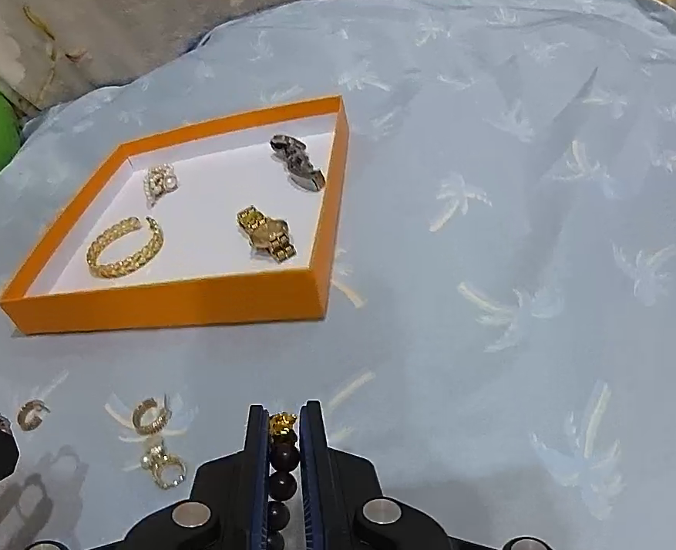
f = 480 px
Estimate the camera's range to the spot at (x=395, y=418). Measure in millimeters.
181
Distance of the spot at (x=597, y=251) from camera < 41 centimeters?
Yes.
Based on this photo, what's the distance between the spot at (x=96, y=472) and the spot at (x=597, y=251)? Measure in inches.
10.5
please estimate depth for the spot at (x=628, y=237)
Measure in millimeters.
227
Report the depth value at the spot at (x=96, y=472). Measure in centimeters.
18.2
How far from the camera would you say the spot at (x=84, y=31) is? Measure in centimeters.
52.5
